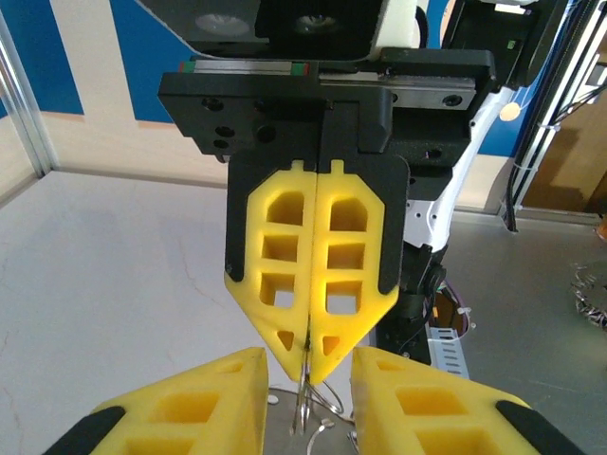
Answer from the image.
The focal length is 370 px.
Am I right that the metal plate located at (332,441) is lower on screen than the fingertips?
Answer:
Yes
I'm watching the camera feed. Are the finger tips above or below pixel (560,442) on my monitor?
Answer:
Above
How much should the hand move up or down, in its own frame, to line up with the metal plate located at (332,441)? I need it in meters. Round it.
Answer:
Down by 0.32 meters
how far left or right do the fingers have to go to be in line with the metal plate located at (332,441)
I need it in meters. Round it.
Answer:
Right by 0.03 meters
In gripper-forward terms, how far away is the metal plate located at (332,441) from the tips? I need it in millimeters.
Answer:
196 millimeters
